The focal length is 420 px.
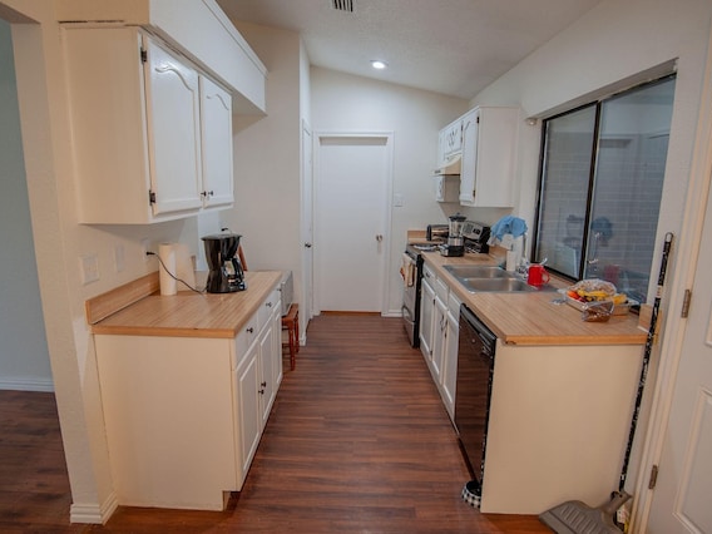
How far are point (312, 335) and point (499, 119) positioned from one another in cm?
259

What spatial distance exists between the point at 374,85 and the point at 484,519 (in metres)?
4.02

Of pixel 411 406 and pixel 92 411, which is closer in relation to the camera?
pixel 92 411

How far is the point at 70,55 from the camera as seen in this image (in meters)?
1.57

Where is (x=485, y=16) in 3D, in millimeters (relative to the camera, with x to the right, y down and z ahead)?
(750, -1455, 2467)

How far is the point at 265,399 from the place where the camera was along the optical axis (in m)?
2.46

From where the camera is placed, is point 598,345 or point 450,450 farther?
point 450,450

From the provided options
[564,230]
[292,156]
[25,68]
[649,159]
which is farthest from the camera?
[292,156]

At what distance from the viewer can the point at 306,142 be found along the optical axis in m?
4.01

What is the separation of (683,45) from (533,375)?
1413 millimetres

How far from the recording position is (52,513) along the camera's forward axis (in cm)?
187

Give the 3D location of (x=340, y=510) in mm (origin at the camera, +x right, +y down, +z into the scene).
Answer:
(-77, 1151, 1971)

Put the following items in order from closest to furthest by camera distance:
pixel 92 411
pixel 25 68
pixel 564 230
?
pixel 25 68, pixel 92 411, pixel 564 230

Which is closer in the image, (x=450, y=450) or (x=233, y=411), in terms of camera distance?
(x=233, y=411)

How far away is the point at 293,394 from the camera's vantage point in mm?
3047

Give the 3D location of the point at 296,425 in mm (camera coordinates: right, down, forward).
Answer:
(-384, 1012, 2652)

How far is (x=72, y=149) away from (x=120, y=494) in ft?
5.20

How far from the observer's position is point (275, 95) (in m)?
3.52

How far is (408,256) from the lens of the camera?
4206 mm

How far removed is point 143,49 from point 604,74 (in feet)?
7.05

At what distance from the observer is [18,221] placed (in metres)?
2.68

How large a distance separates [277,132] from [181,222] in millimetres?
1335

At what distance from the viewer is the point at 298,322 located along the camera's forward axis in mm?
3826
